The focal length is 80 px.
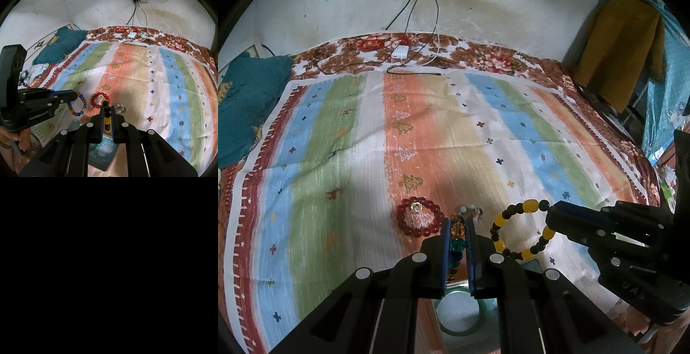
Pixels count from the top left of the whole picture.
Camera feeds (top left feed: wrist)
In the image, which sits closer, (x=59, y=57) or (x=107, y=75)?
(x=107, y=75)

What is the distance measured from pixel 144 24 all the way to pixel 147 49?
481mm

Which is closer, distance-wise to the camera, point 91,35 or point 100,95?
point 100,95

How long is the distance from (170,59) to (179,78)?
0.602 ft

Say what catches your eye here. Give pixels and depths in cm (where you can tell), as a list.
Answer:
- teal pillow [60, 45]: 60.0 cm
- light-blue bracelet [103, 145]
- multicoloured bead bracelet [77, 105]
- small pale bracelet [120, 108]
- grey tray [107, 162]
- red bead bracelet [99, 101]

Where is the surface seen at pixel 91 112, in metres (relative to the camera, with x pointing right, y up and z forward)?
(-0.063, -0.083, 0.287)

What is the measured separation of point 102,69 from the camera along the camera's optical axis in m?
0.414

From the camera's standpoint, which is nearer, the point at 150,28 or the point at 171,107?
the point at 171,107

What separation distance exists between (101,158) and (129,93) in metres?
0.252

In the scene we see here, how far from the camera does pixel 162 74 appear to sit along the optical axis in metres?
0.344

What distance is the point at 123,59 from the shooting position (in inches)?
18.50

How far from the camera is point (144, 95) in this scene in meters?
0.304

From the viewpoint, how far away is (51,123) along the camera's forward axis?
0.254 metres

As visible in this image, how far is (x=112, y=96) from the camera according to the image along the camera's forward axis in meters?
0.322

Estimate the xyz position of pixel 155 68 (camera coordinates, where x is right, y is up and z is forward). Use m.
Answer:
(0.242, 0.104, 0.374)

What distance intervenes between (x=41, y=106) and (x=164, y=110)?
0.333m

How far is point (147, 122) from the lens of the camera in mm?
237

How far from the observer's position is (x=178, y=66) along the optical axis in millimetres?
379
